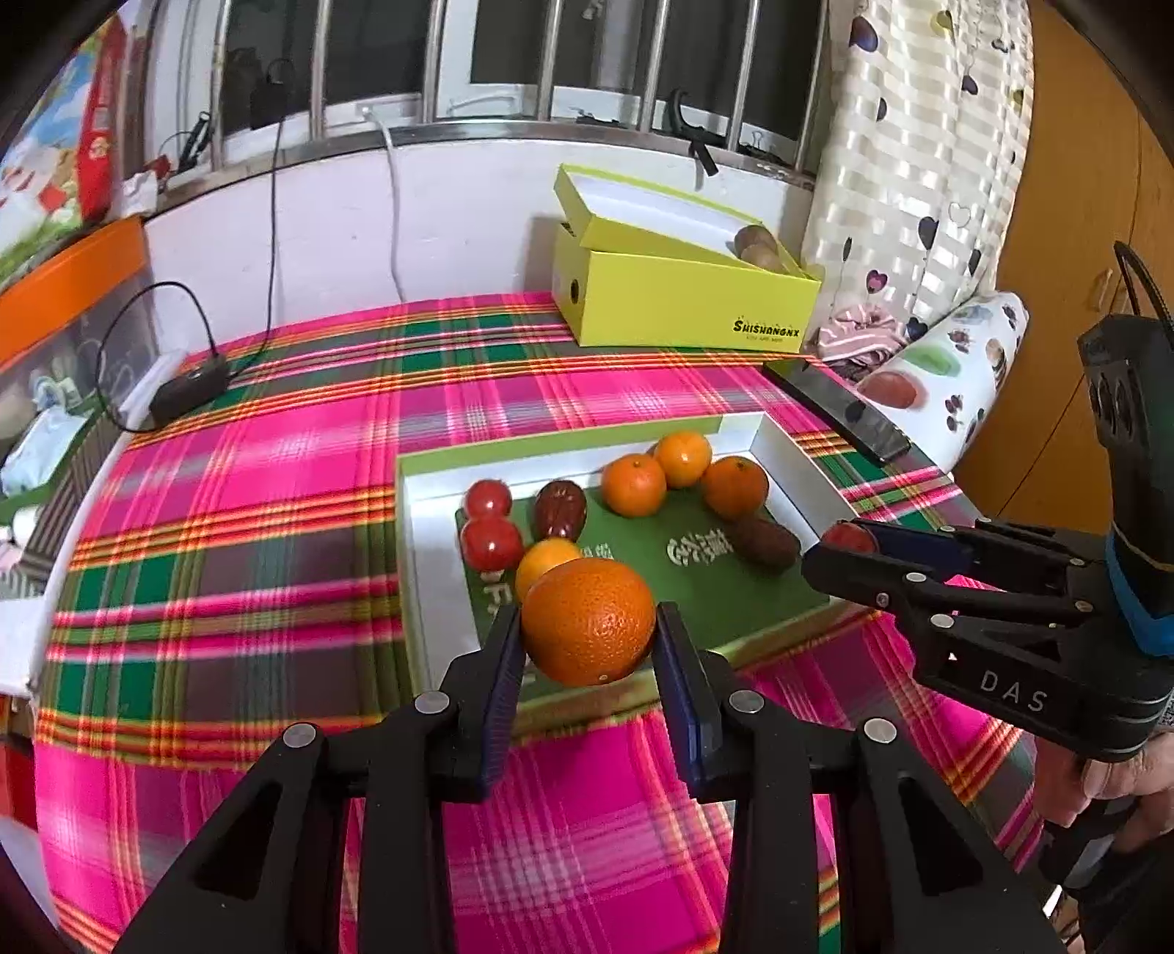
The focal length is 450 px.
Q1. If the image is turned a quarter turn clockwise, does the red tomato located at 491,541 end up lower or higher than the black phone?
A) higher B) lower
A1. A

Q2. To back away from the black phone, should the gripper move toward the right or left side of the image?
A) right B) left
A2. B

